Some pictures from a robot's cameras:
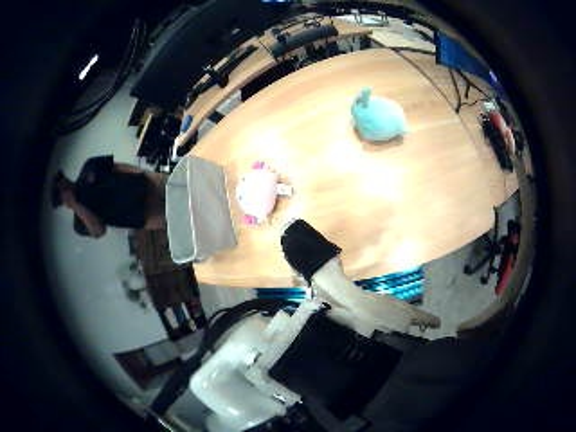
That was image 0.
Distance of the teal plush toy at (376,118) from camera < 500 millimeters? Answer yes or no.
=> yes
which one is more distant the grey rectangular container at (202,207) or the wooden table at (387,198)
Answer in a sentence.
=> Of the grey rectangular container at (202,207) and the wooden table at (387,198), the one farther from the camera is the grey rectangular container.
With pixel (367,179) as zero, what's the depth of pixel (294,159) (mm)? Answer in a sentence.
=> Compared with pixel (367,179), pixel (294,159) is farther from the lens by 87 millimeters.
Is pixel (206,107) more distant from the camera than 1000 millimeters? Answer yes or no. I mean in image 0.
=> no
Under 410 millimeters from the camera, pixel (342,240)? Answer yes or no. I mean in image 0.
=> yes
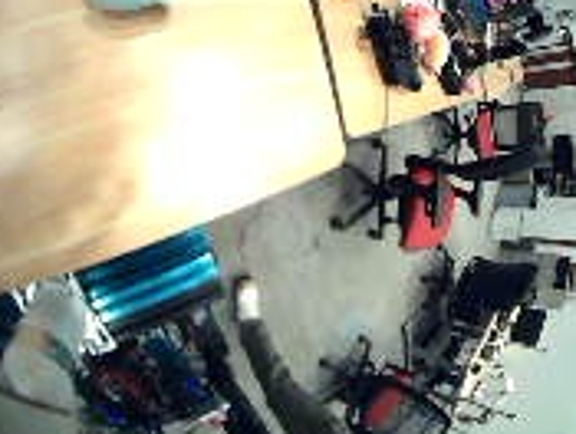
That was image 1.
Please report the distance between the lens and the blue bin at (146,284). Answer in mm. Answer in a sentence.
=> Seen from the camera, the blue bin at (146,284) lies at a depth of 401 millimeters.
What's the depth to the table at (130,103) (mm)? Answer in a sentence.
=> The z-distance from the camera to the table at (130,103) is 267 millimeters.
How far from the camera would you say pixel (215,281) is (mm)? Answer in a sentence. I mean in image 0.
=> The depth of pixel (215,281) is 526 millimeters.
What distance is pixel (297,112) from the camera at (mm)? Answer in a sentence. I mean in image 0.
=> The z-distance from the camera to pixel (297,112) is 373 millimeters.
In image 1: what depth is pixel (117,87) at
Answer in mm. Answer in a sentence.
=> The distance between the camera and pixel (117,87) comes out to 252 millimeters.
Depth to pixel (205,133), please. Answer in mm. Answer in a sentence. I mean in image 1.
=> Pixel (205,133) lies at roughly 327 millimeters from the camera.
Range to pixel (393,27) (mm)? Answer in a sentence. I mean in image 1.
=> Pixel (393,27) is at a depth of 465 millimeters.
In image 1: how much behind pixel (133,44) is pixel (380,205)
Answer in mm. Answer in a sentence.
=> How much farther pixel (380,205) is than pixel (133,44) from the camera: 1143 millimeters.
